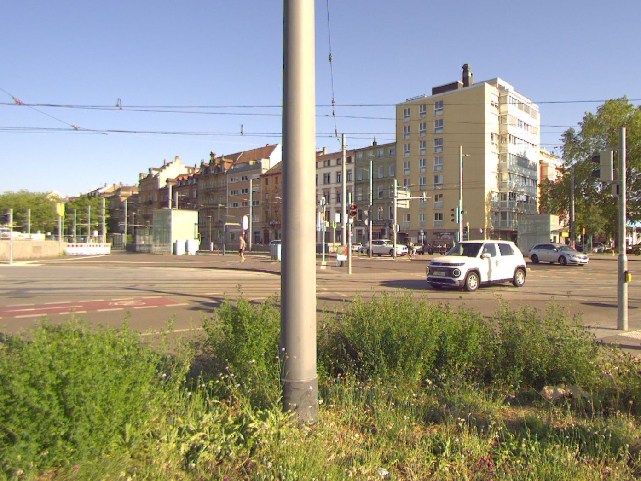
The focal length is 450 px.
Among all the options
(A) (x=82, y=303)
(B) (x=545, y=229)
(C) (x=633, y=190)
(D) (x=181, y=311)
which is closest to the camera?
(D) (x=181, y=311)

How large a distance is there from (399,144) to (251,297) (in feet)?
227

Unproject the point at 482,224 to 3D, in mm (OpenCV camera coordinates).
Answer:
(22618, -2079, 61162)

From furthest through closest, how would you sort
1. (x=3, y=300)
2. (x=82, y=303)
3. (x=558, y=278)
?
1. (x=558, y=278)
2. (x=3, y=300)
3. (x=82, y=303)

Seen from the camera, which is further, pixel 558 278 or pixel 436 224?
pixel 436 224

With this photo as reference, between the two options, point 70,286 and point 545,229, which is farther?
point 545,229

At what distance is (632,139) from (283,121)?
59.2 m

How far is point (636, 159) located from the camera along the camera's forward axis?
49.9m

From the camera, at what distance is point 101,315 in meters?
9.14

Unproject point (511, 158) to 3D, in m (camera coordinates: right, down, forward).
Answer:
(28.63, -11.79, 64.98)

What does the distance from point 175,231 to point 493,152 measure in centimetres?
4471

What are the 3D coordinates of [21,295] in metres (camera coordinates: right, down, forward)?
(-7.45, 1.33, 12.25)

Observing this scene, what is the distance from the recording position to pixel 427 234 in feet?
222

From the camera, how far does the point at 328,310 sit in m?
9.78

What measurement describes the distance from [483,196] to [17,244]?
51.9 metres

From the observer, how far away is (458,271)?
1385 centimetres

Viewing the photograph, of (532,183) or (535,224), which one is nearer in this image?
(535,224)

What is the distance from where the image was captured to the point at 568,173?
179 feet

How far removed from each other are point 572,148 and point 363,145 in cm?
3264

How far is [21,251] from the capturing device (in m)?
37.1

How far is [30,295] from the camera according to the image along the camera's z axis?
1236 centimetres

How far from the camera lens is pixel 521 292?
12171mm

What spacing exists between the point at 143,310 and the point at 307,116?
753 cm
